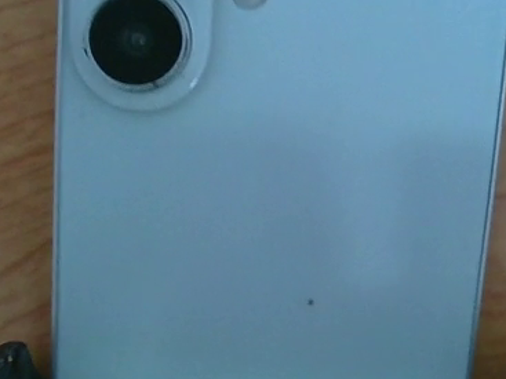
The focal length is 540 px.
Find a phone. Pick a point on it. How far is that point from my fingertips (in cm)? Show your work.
Where the fingertips would meet: at (294, 374), depth ≈ 9.6 cm
Phone: at (284, 48), depth ≈ 8.3 cm
Forward = object depth - fingertip depth = 8.3 - 9.6 = -1.3 cm
Right of the fingertips ≈ -0.2 cm
Down from the fingertips ≈ -5.4 cm
Distance = √(forward² + right² + down²) = √((-1.3)² + (-0.2)² + (-5.4)²) = 5.6 cm
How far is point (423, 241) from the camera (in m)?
0.09
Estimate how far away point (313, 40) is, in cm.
8.3
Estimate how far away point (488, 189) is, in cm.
8.7
